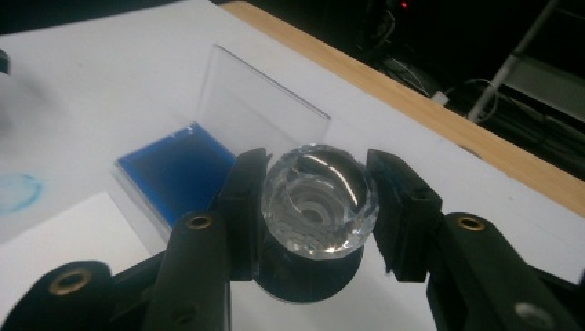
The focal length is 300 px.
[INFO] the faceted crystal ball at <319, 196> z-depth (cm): 9.1
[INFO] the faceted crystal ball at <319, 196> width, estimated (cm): 3.5
